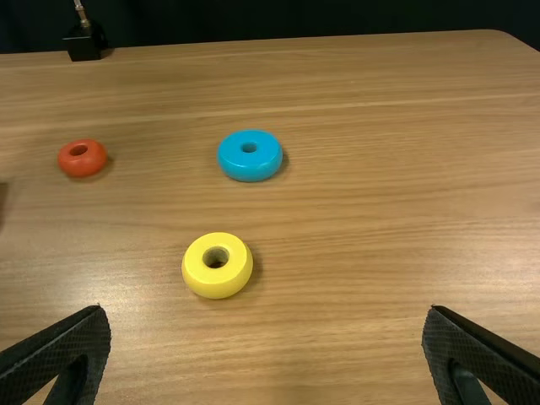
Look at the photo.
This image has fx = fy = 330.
In this photo, of the spot at pixel (402, 171) and the spot at pixel (299, 132), the one closer to the camera is the spot at pixel (402, 171).
In this photo, of the spot at pixel (533, 125) and the spot at pixel (225, 58), the one closer to the camera is the spot at pixel (533, 125).
In this photo, of the spot at pixel (104, 26) and the spot at pixel (520, 250), the one closer to the camera is the spot at pixel (520, 250).
From where the picture was taken, the spot at pixel (178, 82) is about 46 cm away.
The spot at pixel (225, 58) and the spot at pixel (178, 82) are 10 cm apart.
A string stretched from the spot at pixel (104, 26) to the spot at pixel (299, 132) would measure 48 cm.
The spot at pixel (533, 125) and the spot at pixel (402, 171) are 19 cm apart.
